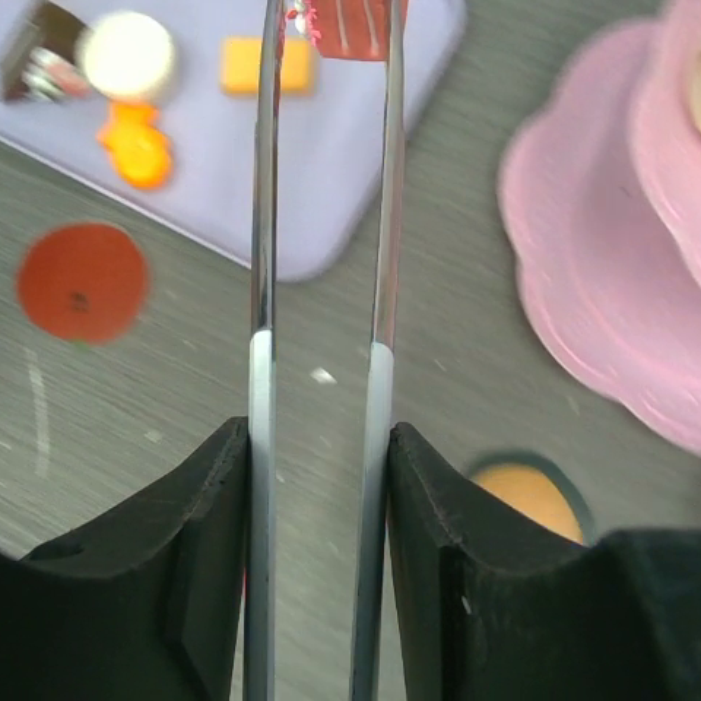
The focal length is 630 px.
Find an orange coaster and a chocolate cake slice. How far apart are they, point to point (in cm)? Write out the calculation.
Orange coaster: pixel (81, 285), depth ≈ 39.1 cm
Chocolate cake slice: pixel (43, 76), depth ≈ 38.5 cm
Gap in the image plane ≈ 13.0 cm
Depth gap = 39.1 - 38.5 = 0.6 cm
Total distance = √(gap in the image plane² + depth gap²) = √(13.0² + 0.6²) = 13.0 cm
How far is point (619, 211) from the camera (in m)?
0.366
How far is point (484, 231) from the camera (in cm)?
37.5
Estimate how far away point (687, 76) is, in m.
0.250
